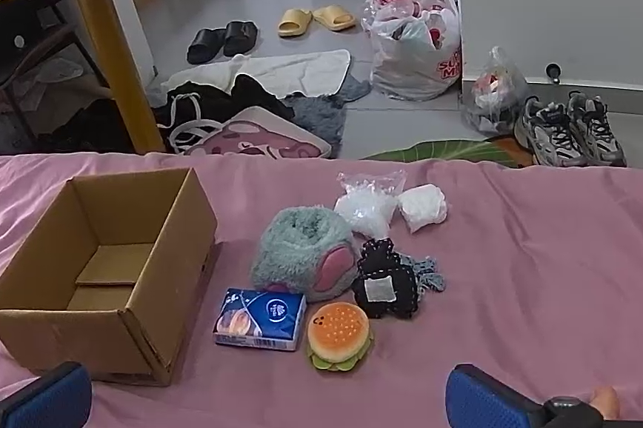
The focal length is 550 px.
### Would the centre of the photo get closer to the cardboard box seen at (100, 288) if the cardboard box seen at (100, 288) were nudged slightly rightward?
(A) no (B) yes
(B)

### If the centre marker had to be moved to sit on the cardboard box seen at (100, 288), should the marker go left or right?
(A) right (B) left
(B)

